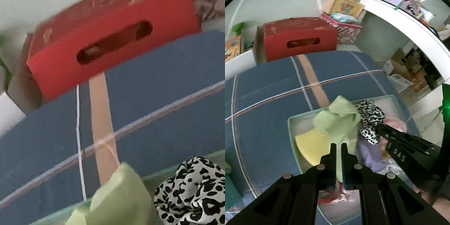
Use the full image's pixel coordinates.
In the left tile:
* **camera depth of the leopard-print scrunchie at x=196, y=203 (inches):** 4.8
* **sensor-to-spot at x=37, y=180 distance (inches):** 11.4
* **measured depth of the spot at x=36, y=186 (inches):** 11.2
* **the spot at x=167, y=37 distance to camera (inches):** 18.3
* **how much farther the spot at x=51, y=77 is than the spot at x=155, y=200 (inches):** 12.9
* **the spot at x=95, y=171 camera depth (inches):** 9.9
